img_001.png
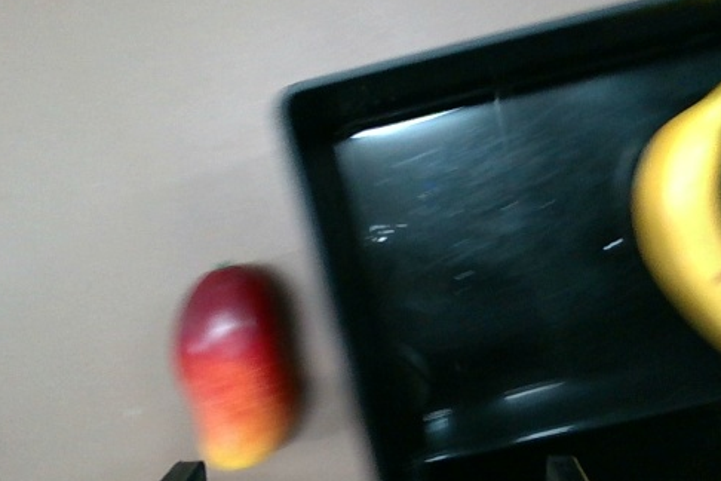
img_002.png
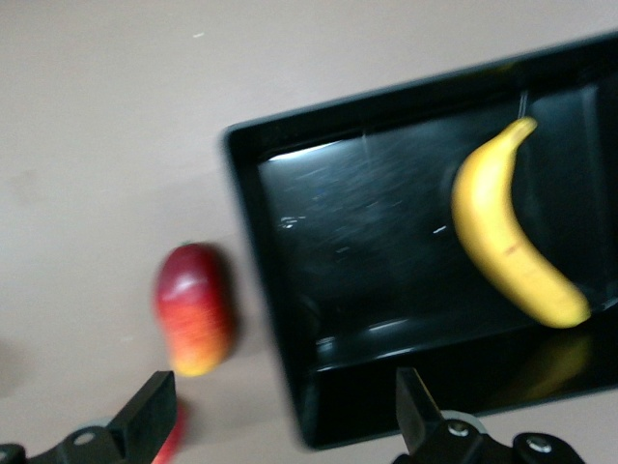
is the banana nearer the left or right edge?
right
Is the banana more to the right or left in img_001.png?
right
